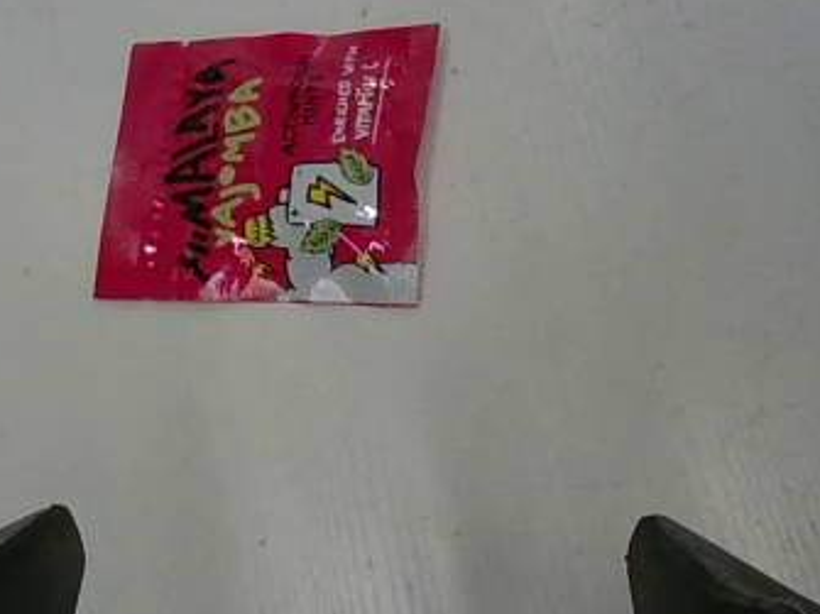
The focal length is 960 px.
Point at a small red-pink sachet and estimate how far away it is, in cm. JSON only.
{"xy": [272, 170], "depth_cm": 29.6}
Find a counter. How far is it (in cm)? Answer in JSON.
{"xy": [784, 199], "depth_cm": 26.2}
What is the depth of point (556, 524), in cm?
26.4
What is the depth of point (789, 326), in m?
0.257
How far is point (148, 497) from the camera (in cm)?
29.6
